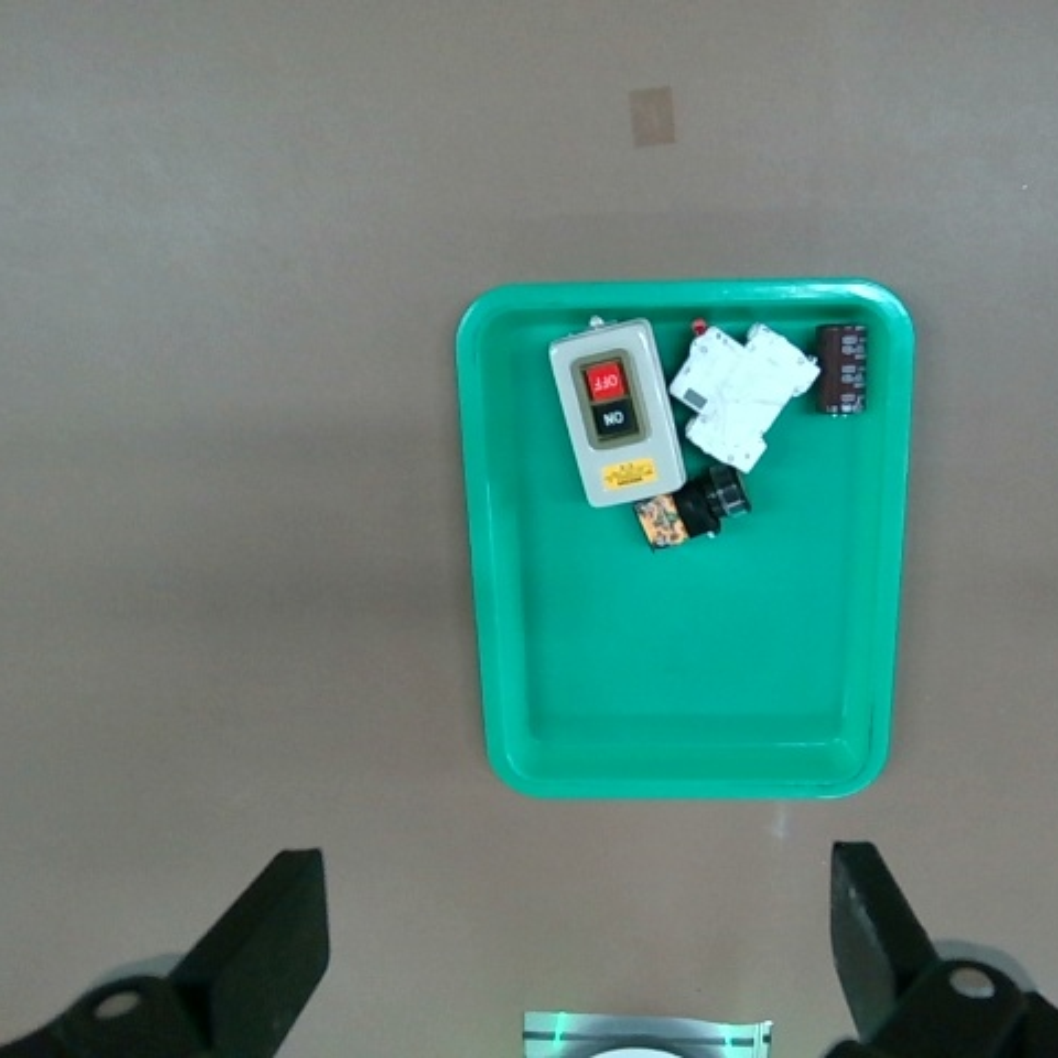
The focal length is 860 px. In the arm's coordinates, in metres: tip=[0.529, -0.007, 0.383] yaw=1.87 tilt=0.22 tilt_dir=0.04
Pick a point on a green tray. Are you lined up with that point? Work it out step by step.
Green tray: at (721, 666)
Spot straight below the gripper: (650, 473)
Offset right in the image ≈ 0.043 m
Offset up in the image ≈ -0.143 m
Image right, in the arm's axes = (cos(yaw), sin(yaw)) = (cos(1.87), sin(1.87)) = (-0.295, 0.956)
Image up, in the arm's axes = (-sin(yaw), cos(yaw)) = (-0.956, -0.295)
Move = offset right × image right + offset up × image up = 0.043 × (-0.295, 0.956) + (-0.143) × (-0.956, -0.295) = (0.124, 0.083) m
Goal = tip + move = (0.529, -0.007) + (0.124, 0.083) = (0.653, 0.076) m
Length of the move = √(0.124² + 0.083²) = 0.149 m
Lined up (within 0.02 m)? 0.149 ≥ 0.02, so no
